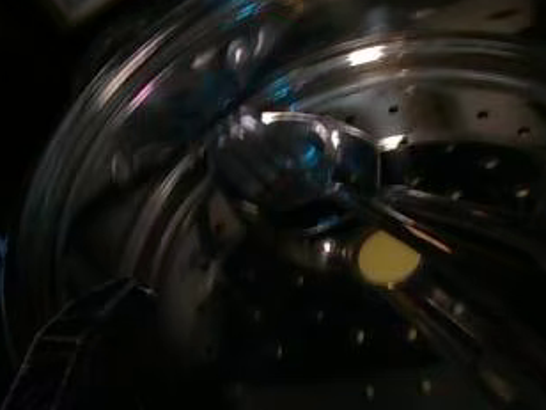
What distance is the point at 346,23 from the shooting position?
22.9 cm

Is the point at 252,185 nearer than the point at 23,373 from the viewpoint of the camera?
No

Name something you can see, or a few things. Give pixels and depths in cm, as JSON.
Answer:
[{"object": "metal knob", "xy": [277, 157], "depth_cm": 22.2}]

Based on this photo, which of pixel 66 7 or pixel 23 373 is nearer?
pixel 23 373

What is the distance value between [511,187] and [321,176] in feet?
0.18

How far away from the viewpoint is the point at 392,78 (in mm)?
230

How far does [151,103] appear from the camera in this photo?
22.7 centimetres

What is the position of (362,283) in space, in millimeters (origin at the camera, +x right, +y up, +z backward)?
(25, -21, -197)

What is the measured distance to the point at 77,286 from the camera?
195 millimetres

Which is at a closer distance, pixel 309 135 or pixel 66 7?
pixel 309 135

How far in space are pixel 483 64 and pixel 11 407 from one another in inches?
7.13

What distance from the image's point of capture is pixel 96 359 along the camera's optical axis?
0.09 metres

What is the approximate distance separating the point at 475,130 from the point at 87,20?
0.21 metres

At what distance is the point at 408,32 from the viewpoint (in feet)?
0.74

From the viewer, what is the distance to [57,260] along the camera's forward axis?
0.20 m

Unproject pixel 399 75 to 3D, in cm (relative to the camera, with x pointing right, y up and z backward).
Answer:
(4.0, 4.1, -22.9)

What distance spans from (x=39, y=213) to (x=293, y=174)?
0.238 ft

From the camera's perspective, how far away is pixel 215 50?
231mm
